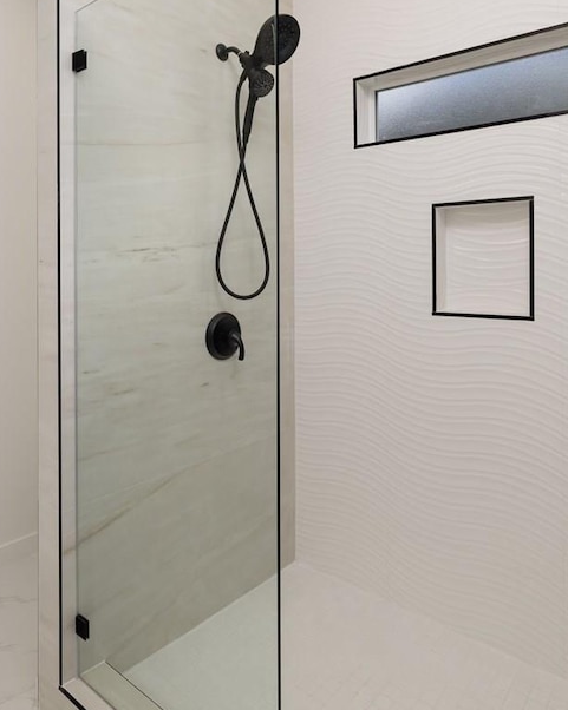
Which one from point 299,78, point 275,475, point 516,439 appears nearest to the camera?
point 275,475

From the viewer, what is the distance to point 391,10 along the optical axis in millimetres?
2029

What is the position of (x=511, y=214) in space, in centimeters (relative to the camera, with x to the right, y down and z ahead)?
(73, -46, 187)

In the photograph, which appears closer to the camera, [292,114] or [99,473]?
[99,473]

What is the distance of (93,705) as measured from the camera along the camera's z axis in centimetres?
154

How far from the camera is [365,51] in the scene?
2.11 m

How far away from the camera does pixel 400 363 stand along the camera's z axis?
2.14 meters

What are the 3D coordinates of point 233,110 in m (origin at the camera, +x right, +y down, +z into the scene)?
(-0.11, -0.53, 1.24)

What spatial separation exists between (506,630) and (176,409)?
1342 millimetres

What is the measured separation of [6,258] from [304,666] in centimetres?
193

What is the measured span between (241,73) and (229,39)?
73 mm

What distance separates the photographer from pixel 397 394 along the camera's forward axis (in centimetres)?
215

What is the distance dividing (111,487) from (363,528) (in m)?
1.10

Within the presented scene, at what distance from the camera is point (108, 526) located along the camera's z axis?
1.57 m

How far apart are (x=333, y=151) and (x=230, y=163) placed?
1.12 meters

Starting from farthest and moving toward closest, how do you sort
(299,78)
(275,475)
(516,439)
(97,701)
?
1. (299,78)
2. (516,439)
3. (97,701)
4. (275,475)

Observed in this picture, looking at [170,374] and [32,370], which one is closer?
[170,374]

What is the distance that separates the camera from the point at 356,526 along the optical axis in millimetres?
2314

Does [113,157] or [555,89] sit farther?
[555,89]

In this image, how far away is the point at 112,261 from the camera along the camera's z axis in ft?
4.91

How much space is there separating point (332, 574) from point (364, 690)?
2.16 feet

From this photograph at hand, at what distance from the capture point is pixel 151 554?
150cm

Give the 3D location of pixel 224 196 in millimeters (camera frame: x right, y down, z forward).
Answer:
(-127, -343, 1241)
